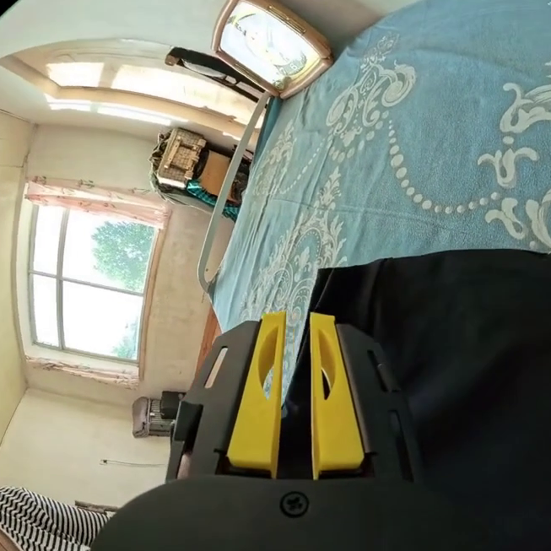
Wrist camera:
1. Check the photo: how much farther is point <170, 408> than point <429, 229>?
273.6 cm
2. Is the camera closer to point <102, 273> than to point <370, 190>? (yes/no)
no
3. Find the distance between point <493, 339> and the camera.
11.2 cm
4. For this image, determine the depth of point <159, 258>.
282.1 cm
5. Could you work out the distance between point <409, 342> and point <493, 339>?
6.9 cm
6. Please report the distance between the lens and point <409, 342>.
16.9 cm
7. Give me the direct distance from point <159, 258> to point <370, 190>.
297.4 cm
